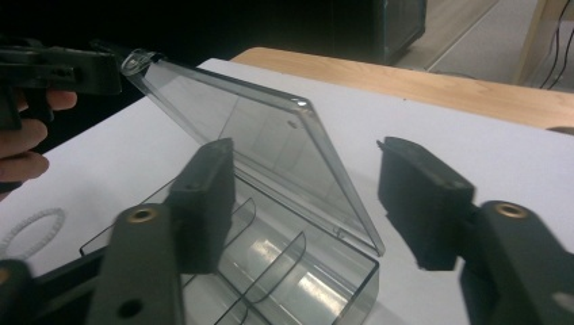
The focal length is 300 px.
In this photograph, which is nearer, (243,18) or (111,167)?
(111,167)

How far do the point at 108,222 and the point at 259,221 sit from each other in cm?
16.6

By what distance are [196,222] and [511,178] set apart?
260 mm

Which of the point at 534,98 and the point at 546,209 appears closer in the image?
the point at 546,209

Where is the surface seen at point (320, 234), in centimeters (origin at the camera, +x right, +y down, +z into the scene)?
(2.2, 4.8, 19.3)

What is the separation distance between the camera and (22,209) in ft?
1.156

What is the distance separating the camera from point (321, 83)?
0.415 m

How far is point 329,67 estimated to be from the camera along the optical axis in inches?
19.00

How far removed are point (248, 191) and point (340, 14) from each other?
1.303m

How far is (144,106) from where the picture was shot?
1.581 feet

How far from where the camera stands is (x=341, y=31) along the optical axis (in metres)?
1.359

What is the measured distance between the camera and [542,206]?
212 mm

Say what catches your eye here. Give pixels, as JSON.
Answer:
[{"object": "white bead ring", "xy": [31, 228]}]

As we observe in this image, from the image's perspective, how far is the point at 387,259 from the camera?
0.209 metres

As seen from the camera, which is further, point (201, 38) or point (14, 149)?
point (201, 38)

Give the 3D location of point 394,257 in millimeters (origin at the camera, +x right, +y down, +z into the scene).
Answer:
(77, 68, 209)

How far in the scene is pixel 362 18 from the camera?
4.398ft

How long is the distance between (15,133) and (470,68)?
1808mm
